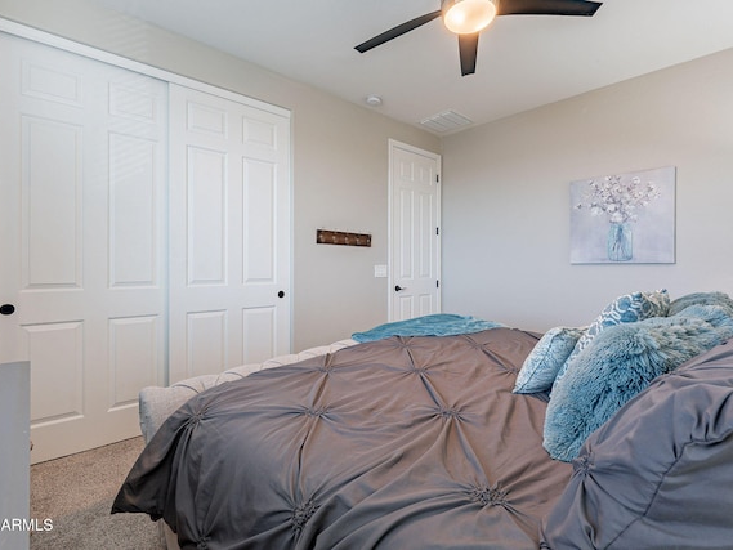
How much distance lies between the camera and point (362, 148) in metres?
3.62

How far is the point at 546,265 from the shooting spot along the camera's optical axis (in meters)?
3.47

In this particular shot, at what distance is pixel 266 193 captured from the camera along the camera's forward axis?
2.97 meters

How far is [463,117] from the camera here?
379cm

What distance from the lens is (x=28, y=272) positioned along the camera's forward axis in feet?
6.80

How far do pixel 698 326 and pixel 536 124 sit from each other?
3.10 metres

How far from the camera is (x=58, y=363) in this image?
2162 millimetres

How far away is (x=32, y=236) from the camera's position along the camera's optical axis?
6.82ft

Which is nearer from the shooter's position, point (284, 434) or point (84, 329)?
point (284, 434)

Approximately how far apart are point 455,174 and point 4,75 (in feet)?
12.1

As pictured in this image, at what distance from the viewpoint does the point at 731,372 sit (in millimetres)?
560

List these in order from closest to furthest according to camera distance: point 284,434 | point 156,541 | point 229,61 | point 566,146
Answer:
point 284,434 → point 156,541 → point 229,61 → point 566,146

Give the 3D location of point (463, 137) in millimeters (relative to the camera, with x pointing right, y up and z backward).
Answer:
(1093, 1556, -4127)

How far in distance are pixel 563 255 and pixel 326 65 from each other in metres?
2.64

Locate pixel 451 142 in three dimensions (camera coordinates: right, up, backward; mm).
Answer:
(991, 1543, -4254)

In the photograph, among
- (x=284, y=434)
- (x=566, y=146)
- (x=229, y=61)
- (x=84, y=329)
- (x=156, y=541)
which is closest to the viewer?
(x=284, y=434)

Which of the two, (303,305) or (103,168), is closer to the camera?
(103,168)

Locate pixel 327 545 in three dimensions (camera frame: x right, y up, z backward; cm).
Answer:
(-7, -50, -68)

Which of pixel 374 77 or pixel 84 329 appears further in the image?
pixel 374 77

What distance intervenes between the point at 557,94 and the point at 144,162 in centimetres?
337

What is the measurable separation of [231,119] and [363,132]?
4.36 feet

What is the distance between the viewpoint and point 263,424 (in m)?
1.03

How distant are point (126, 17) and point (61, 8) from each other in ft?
1.08
